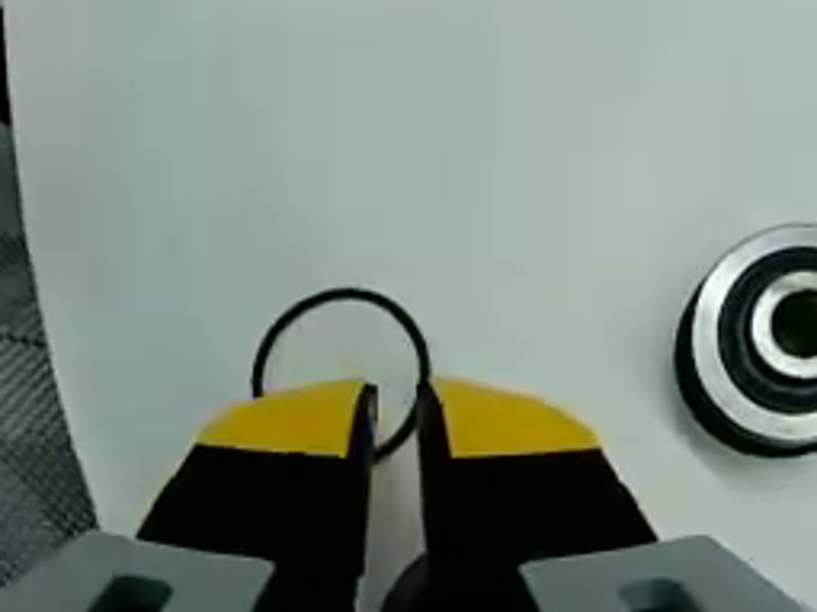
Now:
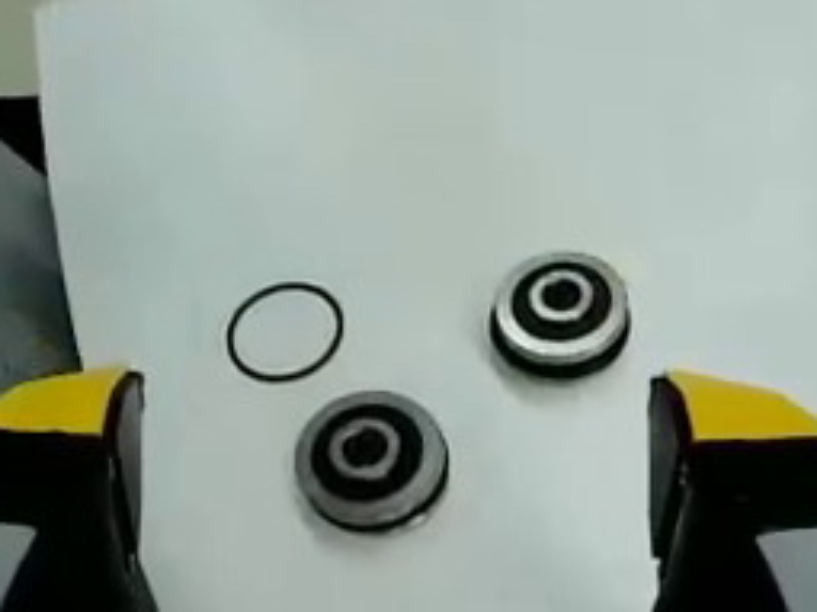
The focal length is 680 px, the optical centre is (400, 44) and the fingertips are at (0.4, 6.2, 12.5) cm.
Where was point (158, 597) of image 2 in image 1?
out of view
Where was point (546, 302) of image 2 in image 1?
[779, 340]
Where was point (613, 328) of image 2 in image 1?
out of view
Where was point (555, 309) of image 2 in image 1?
[796, 354]
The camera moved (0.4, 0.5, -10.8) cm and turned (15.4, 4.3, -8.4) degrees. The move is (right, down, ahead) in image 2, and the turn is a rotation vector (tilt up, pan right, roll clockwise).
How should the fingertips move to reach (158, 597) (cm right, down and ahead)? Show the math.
In image 1: out of view, so can't triangulate
Depth by eye ≈ 13.9 cm
Right of the camera ≈ -7.0 cm
Down from the camera ≈ 16.0 cm
From the fingertips = (right, down, depth) − fingertips = (-7.0, 16.0, 13.9) − (0.4, 6.2, 12.5) = (-7.4, 9.8, 1.4) cm
Is that point where the fingertips would close? no
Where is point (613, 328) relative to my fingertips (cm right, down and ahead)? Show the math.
In image 1: out of view, so can't triangulate
Depth by eye ≈ 17.6 cm
Right of the camera ≈ 6.1 cm
Down from the camera ≈ 8.1 cm
From the fingertips = (right, down, depth) − fingertips = (6.1, 8.1, 17.6) − (0.4, 6.2, 12.5) = (5.7, 1.9, 5.1) cm
Is that point where the fingertips would close? no
